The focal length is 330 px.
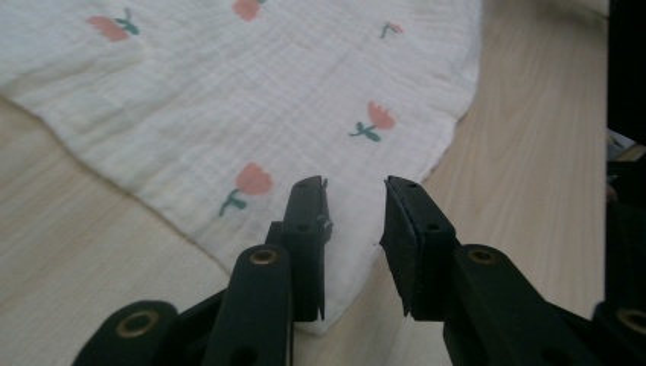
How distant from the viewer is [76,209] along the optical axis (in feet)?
0.366

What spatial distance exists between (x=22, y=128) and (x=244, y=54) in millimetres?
97

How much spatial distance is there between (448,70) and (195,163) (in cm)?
16.8

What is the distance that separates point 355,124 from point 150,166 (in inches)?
3.73

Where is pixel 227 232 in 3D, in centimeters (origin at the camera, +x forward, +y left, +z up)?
(12.2, 3.5, -1.8)

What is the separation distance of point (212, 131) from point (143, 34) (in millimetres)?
65

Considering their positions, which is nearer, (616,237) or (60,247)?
(60,247)

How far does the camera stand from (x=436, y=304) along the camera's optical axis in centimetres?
7.2

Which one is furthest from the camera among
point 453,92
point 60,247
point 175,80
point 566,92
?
point 566,92

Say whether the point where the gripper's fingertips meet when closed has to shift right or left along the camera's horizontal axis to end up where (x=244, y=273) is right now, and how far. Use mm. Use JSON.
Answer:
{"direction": "left", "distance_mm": 25}

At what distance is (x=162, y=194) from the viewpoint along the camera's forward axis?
12.2 cm

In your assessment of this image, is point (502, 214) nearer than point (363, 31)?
Yes

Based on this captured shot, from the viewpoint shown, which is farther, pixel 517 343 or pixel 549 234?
pixel 549 234

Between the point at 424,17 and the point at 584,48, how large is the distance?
165mm

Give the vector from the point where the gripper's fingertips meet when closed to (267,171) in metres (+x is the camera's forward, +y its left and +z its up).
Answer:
(0.026, 0.033, 0.012)

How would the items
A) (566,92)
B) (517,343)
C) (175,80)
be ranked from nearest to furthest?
(517,343)
(175,80)
(566,92)

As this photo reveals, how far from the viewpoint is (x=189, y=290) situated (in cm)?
10.9

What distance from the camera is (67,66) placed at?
0.450 feet

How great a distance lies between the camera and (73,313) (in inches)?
3.84

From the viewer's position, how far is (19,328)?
0.304ft

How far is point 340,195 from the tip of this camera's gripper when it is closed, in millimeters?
30

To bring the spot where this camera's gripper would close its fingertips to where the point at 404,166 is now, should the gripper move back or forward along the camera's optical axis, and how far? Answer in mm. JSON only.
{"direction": "forward", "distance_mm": 48}

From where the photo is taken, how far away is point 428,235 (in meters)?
0.070

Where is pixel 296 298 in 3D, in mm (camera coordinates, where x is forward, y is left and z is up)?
(75, 6, -26)

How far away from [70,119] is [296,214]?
0.105 m

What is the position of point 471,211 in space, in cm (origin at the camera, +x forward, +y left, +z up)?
(15.9, -7.2, -1.3)

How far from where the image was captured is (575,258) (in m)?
0.162
